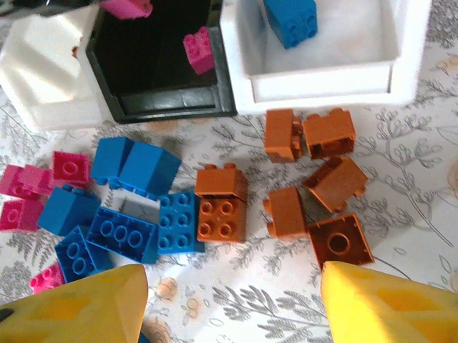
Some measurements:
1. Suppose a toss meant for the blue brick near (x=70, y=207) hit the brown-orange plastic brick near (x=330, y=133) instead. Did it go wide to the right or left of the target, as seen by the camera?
Right
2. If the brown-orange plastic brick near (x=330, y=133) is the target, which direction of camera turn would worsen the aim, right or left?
Left
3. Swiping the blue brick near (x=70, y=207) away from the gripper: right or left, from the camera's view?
Left
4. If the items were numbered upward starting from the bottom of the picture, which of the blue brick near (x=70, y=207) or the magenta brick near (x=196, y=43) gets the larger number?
The magenta brick
